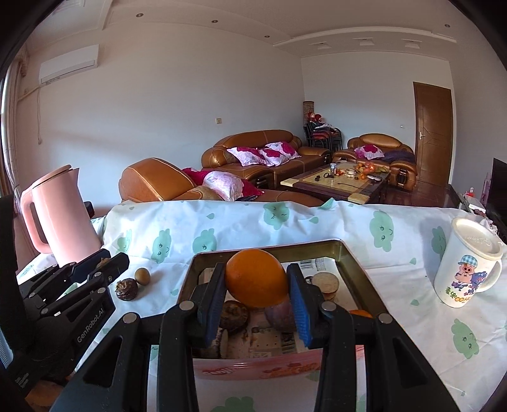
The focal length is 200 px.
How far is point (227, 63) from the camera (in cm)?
236.9
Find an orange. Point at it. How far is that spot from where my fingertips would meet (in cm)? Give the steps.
Where the fingertips would meet: pixel (257, 272), depth ~ 12.9 cm
Orange: pixel (256, 278), depth ~ 10.0 cm
Forward = object depth - fingertip depth = 10.0 - 12.9 = -2.9 cm
Right of the fingertips ~ -0.1 cm
Down from the fingertips ~ -0.5 cm
Straight-line distance = sqrt(forward**2 + right**2 + down**2) = sqrt((-2.9)**2 + (-0.1)**2 + (-0.5)**2) = 2.9 cm
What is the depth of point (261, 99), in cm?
307.7
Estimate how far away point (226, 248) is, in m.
0.30
